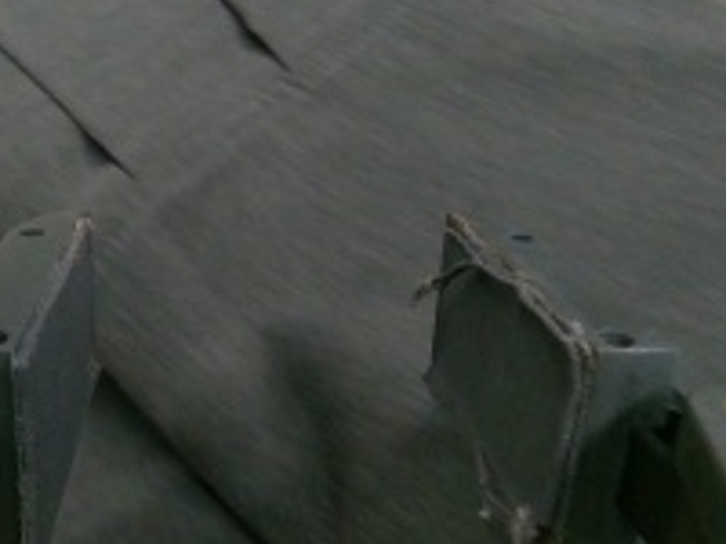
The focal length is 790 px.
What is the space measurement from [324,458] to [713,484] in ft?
0.334

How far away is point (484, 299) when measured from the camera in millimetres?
110

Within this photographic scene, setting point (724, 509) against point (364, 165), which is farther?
point (364, 165)

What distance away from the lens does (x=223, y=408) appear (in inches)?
6.40

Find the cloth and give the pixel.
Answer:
[379,128]

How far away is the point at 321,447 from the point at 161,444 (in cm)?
3.3

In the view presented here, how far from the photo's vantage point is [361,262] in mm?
185

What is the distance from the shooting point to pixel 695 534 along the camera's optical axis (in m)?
0.076

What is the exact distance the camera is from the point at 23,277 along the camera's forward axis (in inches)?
3.44

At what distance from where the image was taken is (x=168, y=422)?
160 mm

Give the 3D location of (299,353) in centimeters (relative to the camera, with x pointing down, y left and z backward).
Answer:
(1.8, 1.4, -17.2)

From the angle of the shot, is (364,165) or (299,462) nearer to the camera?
(299,462)

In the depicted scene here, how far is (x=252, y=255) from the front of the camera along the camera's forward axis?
0.587 ft

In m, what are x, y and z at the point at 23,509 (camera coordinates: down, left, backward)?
(0.025, 0.035, -0.077)

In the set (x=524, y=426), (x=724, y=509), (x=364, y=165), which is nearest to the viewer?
(x=724, y=509)

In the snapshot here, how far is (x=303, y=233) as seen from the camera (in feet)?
0.605

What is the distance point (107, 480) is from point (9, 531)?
0.080 metres

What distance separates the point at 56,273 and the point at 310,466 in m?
0.088
